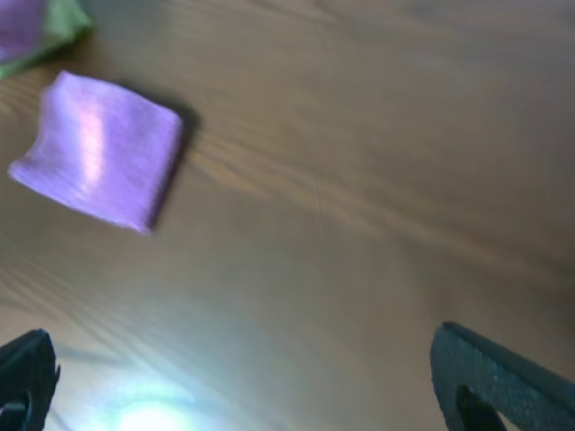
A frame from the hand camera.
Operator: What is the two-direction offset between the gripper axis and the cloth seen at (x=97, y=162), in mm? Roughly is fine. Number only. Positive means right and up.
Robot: -124, -31
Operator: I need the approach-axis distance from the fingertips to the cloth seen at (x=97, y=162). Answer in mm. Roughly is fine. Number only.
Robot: 264
